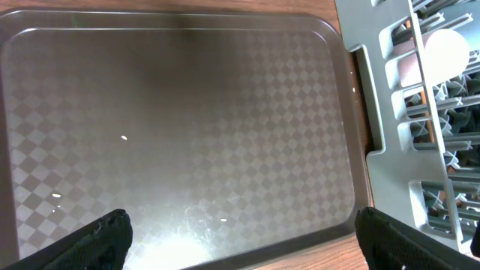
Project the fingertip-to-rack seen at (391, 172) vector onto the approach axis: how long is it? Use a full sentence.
Along where the gripper points, the separation between its tips and the rack seen at (391, 172) is 0.193 m.

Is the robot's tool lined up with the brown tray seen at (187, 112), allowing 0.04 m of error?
No

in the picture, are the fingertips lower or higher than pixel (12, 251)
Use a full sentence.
In the picture, the fingertips appear higher than pixel (12, 251).

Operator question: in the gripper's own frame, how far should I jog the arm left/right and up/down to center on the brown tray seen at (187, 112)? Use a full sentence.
The alignment correction needed for the brown tray seen at (187, 112) in the gripper's frame is 0.062 m to the left and 0.028 m down.

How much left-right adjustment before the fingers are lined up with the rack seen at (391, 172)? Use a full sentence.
To line the gripper up with the rack seen at (391, 172), it needs to move 0.196 m to the right.

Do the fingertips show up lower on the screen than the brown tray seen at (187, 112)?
Yes.

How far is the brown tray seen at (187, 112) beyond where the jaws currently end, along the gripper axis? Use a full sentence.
The forward distance from the fingertips along the gripper's pointing direction to the brown tray seen at (187, 112) is 0.192 m.

